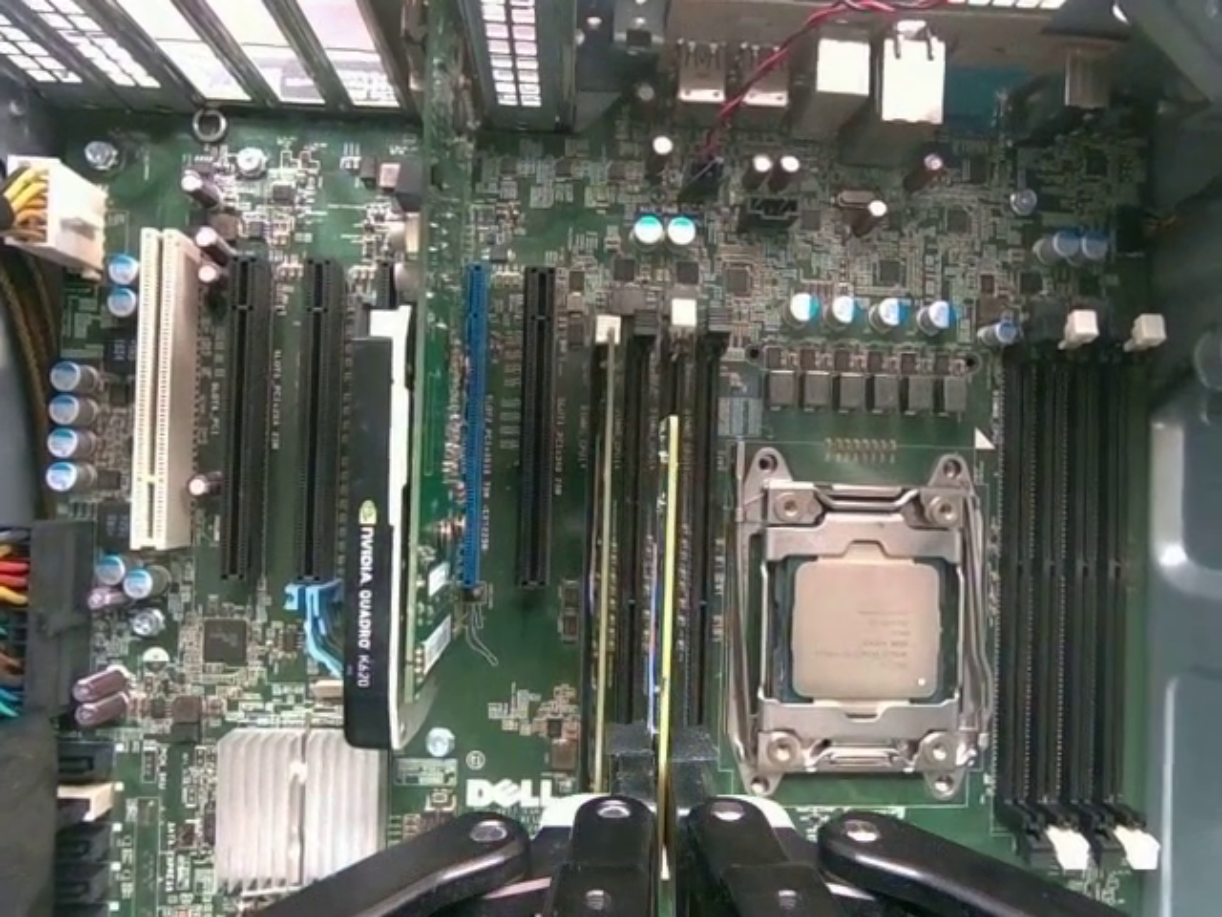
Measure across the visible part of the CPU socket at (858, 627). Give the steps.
Real span ≈ 8.3 cm
Endpoints: (855, 772), (862, 486)
Apparent span = √((862 − 855)² + (772 − 486)²) = 286 px
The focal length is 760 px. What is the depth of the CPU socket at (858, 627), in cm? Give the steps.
Distance from the camera = focal length × real span ÷ apparent span = 760 × 8.3 ÷ 286 = 22.1 cm
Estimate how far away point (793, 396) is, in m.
0.220
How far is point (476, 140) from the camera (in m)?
0.220
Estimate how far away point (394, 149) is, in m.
0.219
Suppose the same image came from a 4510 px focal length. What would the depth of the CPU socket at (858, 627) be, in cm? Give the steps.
Distance from the camera = focal length × real span ÷ apparent span = 4510 × 8.3 ÷ 286 = 130.9 cm
